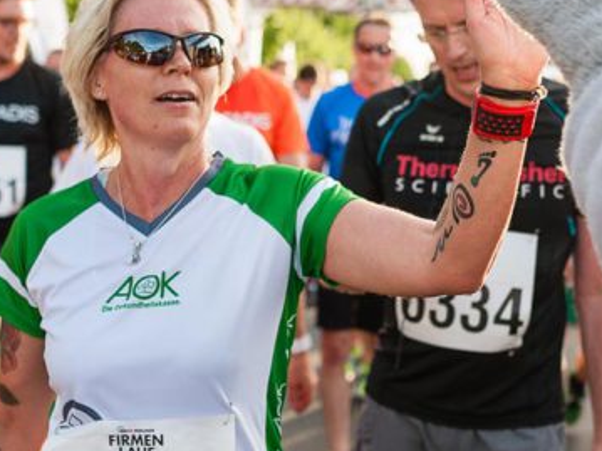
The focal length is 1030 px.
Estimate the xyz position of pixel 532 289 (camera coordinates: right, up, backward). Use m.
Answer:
(0.62, -0.17, -2.77)

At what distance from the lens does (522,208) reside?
276 centimetres

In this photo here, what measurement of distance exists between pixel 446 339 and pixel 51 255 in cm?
115

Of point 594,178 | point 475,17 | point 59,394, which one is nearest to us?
point 594,178

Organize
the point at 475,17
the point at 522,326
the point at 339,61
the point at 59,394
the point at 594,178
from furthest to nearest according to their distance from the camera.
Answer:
the point at 339,61 > the point at 522,326 > the point at 59,394 > the point at 475,17 > the point at 594,178

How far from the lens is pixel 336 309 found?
5.33m

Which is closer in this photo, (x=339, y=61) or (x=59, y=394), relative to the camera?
(x=59, y=394)

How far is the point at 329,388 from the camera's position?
4.94 m

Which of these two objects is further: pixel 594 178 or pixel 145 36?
pixel 145 36

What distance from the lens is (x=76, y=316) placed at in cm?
202

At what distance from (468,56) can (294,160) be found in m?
3.73

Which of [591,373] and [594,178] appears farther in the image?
[591,373]

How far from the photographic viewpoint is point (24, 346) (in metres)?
2.18

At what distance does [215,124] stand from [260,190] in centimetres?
159

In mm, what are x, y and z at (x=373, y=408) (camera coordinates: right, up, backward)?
(206, -516, -2964)

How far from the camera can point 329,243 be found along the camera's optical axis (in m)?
1.98

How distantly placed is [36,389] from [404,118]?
4.31 ft

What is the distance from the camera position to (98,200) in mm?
2157

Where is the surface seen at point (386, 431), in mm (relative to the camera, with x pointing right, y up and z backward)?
(236, -562, -2867)

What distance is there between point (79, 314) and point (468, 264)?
0.77 meters

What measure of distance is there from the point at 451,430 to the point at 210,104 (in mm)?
1149

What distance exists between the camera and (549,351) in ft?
9.33

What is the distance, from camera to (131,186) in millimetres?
2158
